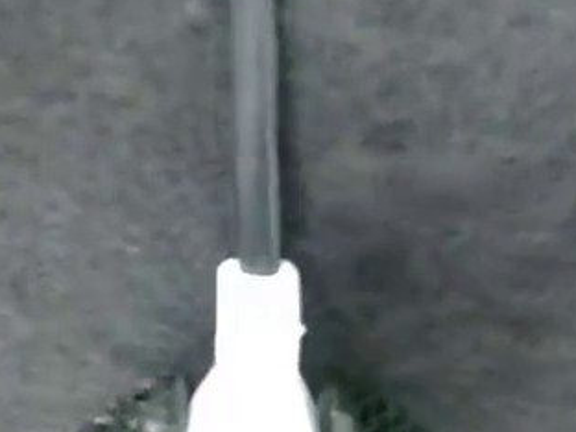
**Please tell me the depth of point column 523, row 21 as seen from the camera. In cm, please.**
About 8.2 cm from the camera.

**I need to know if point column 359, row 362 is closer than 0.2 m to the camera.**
yes

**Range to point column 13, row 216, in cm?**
Roughly 9.8 cm from the viewpoint.

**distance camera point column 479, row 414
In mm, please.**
111 mm.

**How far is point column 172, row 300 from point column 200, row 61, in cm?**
About 3.1 cm.

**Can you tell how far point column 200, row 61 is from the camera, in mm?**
Its depth is about 86 mm.

